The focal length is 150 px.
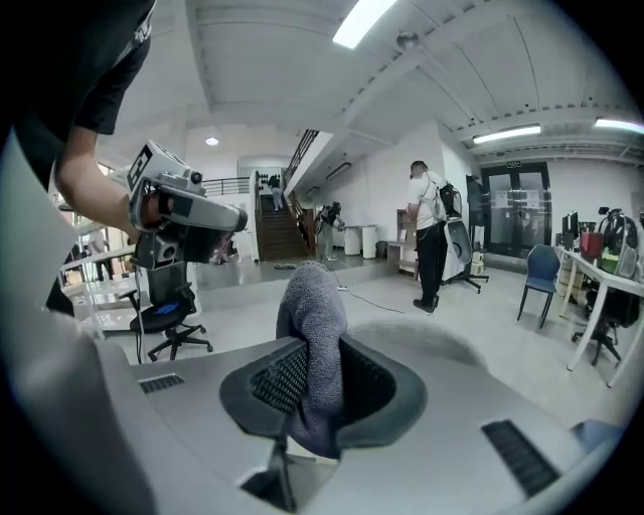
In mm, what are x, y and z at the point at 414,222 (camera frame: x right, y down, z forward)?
(1666, -702, 2627)

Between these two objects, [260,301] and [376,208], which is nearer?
[260,301]

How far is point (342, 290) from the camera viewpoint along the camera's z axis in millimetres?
2636

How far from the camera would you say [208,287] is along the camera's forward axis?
2077mm

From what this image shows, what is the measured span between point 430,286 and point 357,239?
2.75m

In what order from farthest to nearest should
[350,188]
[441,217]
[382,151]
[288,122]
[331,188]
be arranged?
[331,188], [350,188], [382,151], [288,122], [441,217]

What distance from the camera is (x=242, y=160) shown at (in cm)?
724.4

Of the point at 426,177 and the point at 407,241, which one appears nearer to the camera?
the point at 426,177

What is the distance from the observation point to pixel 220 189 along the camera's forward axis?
21.462 feet

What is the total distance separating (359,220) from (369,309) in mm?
2907

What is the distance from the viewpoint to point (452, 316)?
141.8cm

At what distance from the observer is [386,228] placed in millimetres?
3332

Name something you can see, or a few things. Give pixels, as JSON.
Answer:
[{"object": "grey cloth", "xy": [314, 323]}]

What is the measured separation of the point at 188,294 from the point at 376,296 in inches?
92.06

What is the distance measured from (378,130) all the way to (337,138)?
864 mm

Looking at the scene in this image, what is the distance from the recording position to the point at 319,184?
5638mm

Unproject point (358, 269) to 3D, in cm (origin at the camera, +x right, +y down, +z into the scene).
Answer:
(62.4, 18.1, 288.8)

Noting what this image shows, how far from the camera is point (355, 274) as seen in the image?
2.88m
